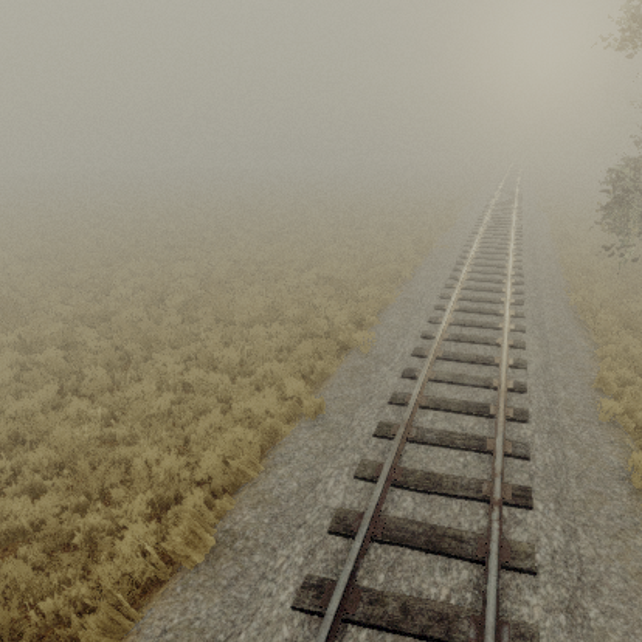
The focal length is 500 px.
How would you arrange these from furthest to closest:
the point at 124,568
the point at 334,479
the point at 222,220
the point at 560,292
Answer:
the point at 222,220 > the point at 560,292 > the point at 334,479 > the point at 124,568

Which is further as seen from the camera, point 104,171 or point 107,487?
point 104,171

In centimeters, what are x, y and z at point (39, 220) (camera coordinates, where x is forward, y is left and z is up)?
(3027, 1562, 570)

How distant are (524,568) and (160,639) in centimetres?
394

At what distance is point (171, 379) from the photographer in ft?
36.5

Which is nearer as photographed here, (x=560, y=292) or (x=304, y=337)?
(x=304, y=337)

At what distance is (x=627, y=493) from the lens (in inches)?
265

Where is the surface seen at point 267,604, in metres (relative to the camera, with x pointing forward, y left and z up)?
(5.45, 0.53, -3.00)

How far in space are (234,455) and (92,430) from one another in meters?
2.46

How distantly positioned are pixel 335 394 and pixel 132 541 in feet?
14.2

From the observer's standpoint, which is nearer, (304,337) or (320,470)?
(320,470)

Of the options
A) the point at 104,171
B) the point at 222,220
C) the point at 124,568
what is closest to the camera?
the point at 124,568

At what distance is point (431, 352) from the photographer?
10533mm

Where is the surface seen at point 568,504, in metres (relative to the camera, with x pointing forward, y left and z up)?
(6.54, -3.44, -2.55)

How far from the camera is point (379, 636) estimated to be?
16.2ft

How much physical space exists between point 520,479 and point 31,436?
812 cm

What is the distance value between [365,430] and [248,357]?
4.79 m

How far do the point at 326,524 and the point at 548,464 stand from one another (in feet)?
11.5

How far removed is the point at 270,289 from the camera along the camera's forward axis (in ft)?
55.4

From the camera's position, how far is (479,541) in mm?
5840

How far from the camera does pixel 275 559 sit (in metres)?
6.11

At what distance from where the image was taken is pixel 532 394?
910 cm
